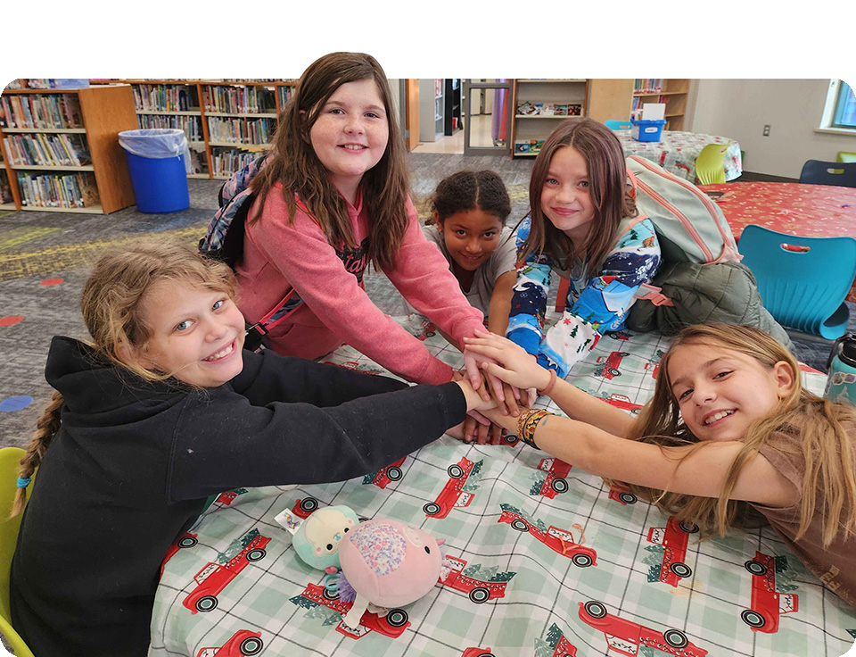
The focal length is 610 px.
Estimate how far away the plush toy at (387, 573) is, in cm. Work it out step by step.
Edge pixels: (341, 570), (449, 570)
Real size ≈ 14.7 cm
Size in pixels = 449 - 341 = 108 px
Distance = focal length × real size / size in pixels = 610 × 14.7 / 108 = 83.0 cm
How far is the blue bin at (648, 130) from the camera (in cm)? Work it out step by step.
Edge pixels: (631, 130), (663, 129)
Real size ≈ 21.8 cm
Size in pixels = √((663 - 631)² + (130 - 129)²) = 32 px
Distance = focal length × real size / size in pixels = 610 × 21.8 / 32 = 415.6 cm
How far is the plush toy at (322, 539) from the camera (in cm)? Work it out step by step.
Edge pixels: (275, 520), (359, 520)
Real size ≈ 12.7 cm
Size in pixels = 359 - 275 = 84 px
Distance = focal length × real size / size in pixels = 610 × 12.7 / 84 = 92.2 cm
